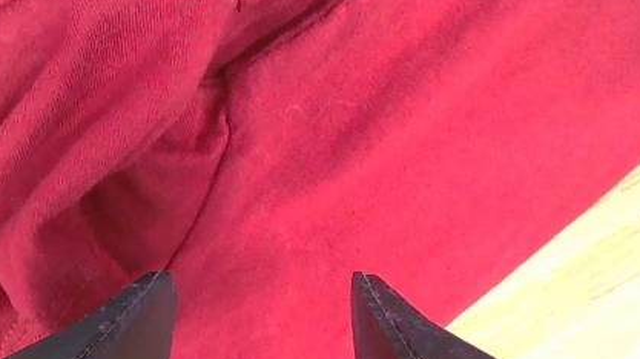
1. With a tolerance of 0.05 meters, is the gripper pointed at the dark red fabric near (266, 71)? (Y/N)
Y.
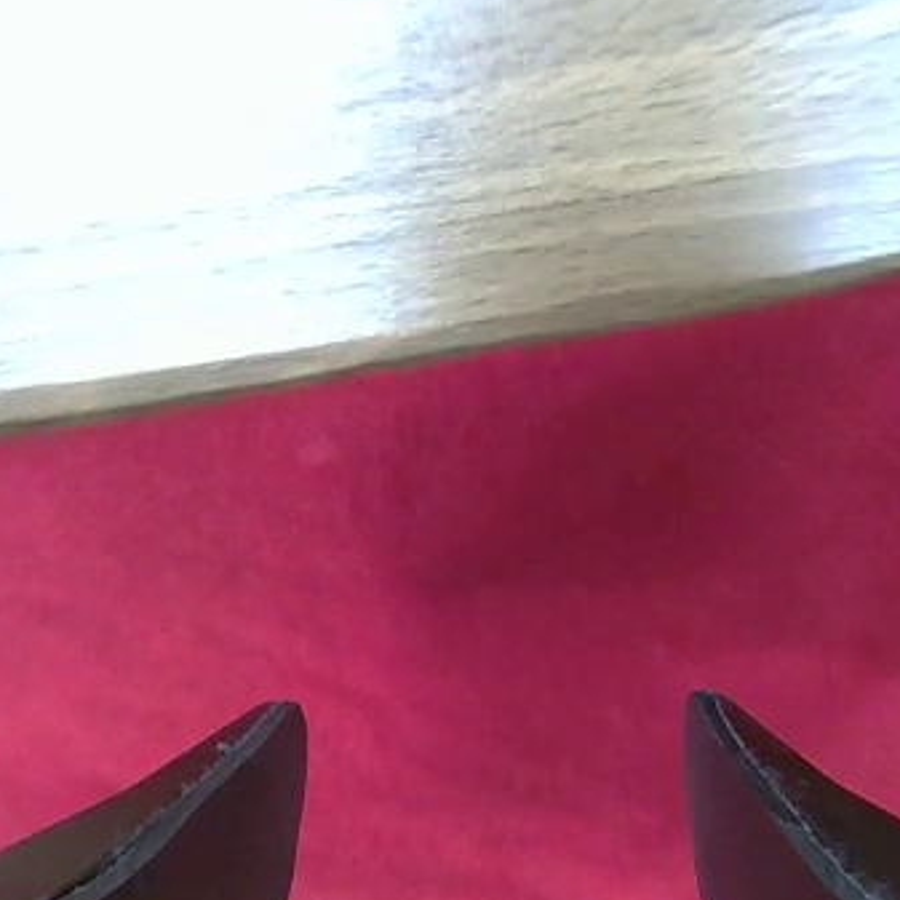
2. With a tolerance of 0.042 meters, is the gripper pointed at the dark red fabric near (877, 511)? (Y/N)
N.
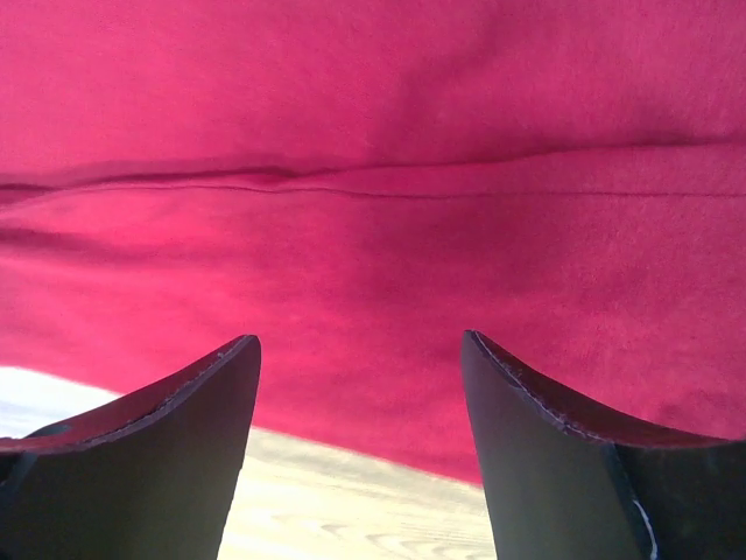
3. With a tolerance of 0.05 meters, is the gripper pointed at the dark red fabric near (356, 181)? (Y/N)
Y.
